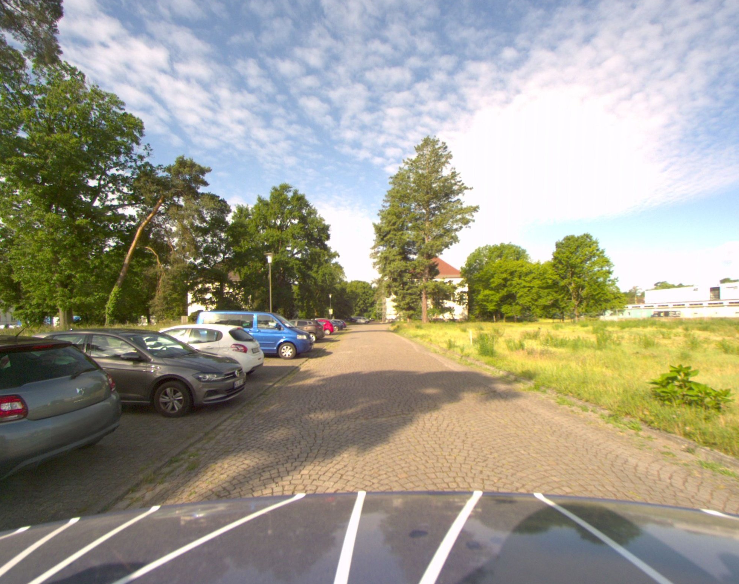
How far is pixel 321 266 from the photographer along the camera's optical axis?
65.0 meters

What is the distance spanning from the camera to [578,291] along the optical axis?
146 ft

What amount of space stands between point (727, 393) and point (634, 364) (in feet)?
10.8

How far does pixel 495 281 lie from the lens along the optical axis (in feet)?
203

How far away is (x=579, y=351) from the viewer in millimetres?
12992

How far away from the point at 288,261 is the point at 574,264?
4258 cm

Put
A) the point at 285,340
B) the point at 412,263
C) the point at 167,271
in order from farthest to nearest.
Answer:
the point at 412,263
the point at 167,271
the point at 285,340

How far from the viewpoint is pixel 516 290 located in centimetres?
5501

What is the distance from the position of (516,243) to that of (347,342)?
64.8 metres

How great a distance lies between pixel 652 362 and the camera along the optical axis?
10335mm

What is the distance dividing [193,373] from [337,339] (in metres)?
21.8

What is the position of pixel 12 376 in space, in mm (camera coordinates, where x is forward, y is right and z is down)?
(3206, -3459, 818)

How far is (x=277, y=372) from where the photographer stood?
440 inches

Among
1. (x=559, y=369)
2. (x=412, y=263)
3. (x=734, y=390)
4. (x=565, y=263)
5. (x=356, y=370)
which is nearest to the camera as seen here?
(x=734, y=390)

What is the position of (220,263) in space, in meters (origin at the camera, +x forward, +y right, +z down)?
(51.18, -22.15, -4.16)

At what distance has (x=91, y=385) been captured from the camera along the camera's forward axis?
385 cm

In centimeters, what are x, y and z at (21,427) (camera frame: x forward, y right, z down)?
(293, -312, 121)

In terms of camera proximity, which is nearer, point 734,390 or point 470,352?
point 734,390

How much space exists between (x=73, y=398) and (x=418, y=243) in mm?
49601

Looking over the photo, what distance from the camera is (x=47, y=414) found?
10.4 ft

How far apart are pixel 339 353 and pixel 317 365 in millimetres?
4054

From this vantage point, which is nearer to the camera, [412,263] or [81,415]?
[81,415]

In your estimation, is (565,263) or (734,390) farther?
(565,263)
